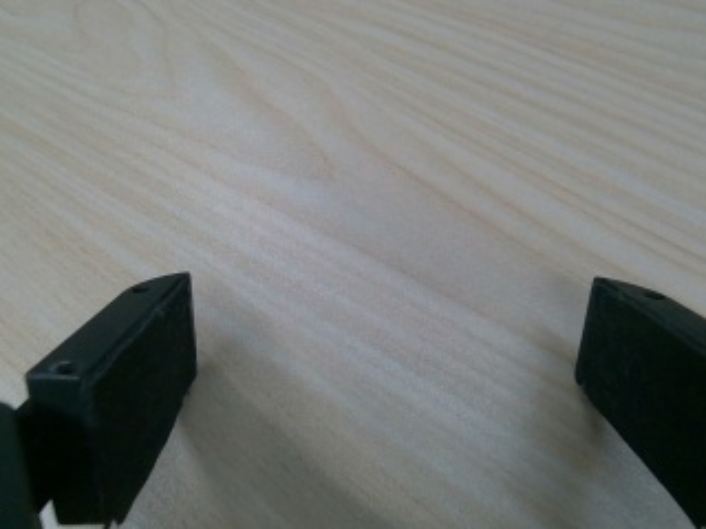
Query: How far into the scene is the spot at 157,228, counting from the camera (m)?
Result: approximately 0.118 metres
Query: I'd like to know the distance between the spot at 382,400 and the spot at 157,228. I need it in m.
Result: approximately 0.069 metres
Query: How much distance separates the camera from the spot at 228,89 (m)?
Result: approximately 0.142 metres
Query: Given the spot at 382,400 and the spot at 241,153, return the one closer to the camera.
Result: the spot at 382,400
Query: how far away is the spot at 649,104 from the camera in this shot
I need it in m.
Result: approximately 0.143 metres
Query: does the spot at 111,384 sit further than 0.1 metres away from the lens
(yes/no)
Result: no
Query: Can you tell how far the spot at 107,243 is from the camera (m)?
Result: approximately 0.116 metres
